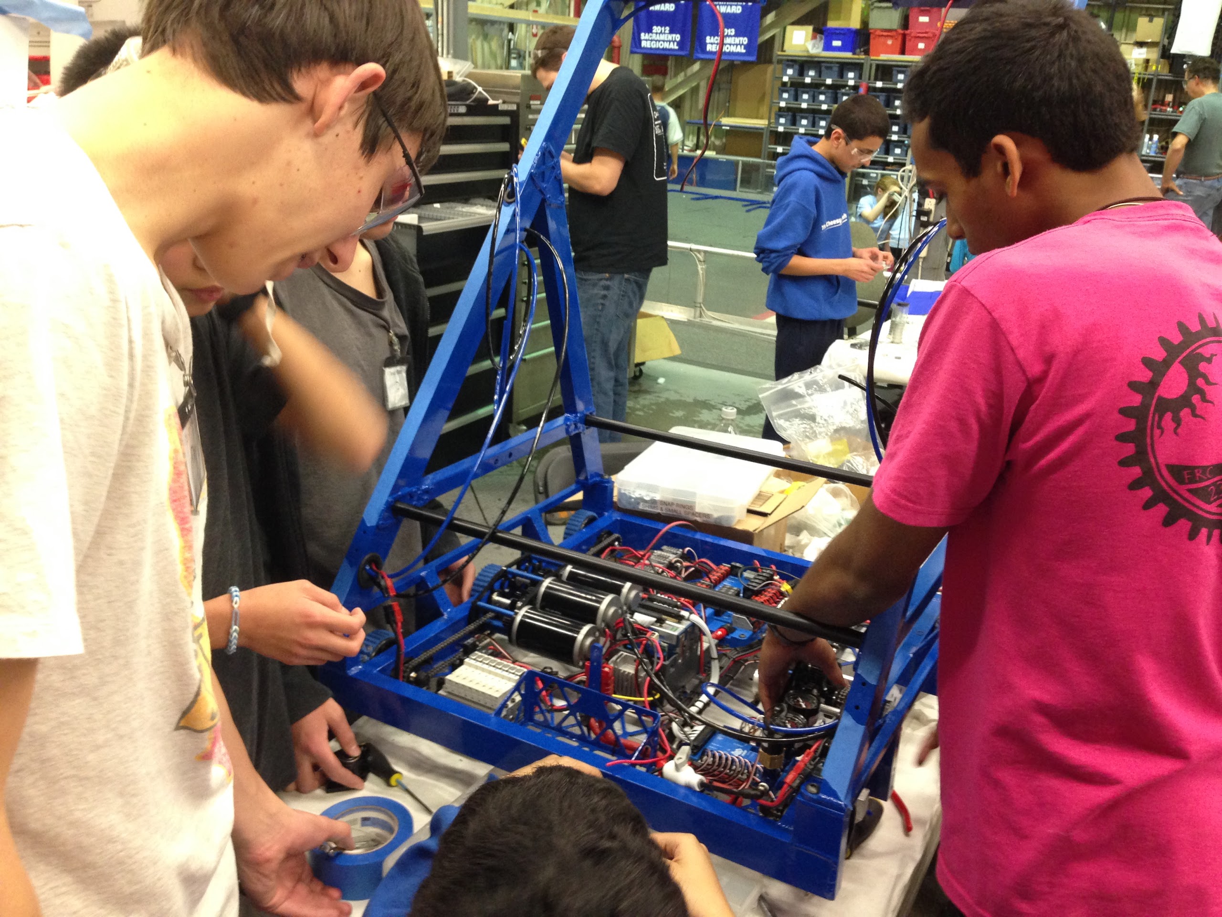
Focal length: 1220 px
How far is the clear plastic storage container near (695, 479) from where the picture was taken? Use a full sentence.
Along the camera's viewing axis, the clear plastic storage container near (695, 479) is 2239 mm out.
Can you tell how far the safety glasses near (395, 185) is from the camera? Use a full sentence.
The camera is separated from the safety glasses near (395, 185) by 1104 mm.
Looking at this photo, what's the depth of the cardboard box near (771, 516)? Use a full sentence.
The cardboard box near (771, 516) has a depth from the camera of 2229 mm.
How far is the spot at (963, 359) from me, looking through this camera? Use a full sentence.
Measured from the camera, the spot at (963, 359) is 1181 mm away.
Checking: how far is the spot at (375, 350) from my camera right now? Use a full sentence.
From the look of it, the spot at (375, 350) is 1869 mm from the camera.
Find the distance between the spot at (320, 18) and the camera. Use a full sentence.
The depth of the spot at (320, 18) is 945 mm.
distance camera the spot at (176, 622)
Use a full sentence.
In camera coordinates, the spot at (176, 622) has a depth of 967 mm.
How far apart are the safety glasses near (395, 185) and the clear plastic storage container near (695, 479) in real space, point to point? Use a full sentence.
From the safety glasses near (395, 185) to the clear plastic storage container near (695, 479) it is 1222 mm.
